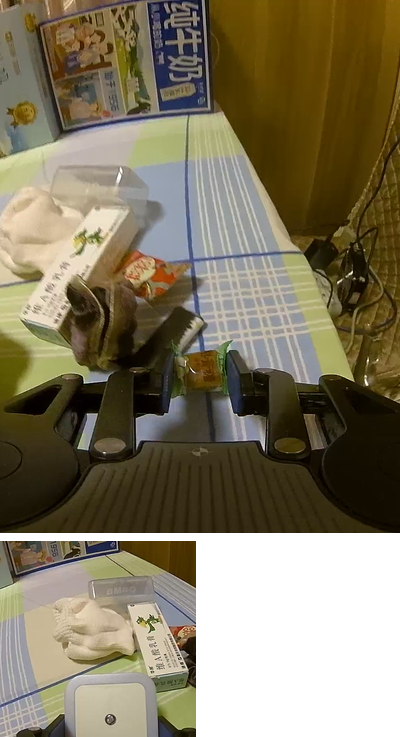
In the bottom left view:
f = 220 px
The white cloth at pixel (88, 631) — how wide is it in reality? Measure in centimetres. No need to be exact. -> ~9 centimetres.
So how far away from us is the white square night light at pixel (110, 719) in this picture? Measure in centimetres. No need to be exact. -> ~13 centimetres.
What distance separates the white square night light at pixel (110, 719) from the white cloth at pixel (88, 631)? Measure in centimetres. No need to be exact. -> ~12 centimetres.
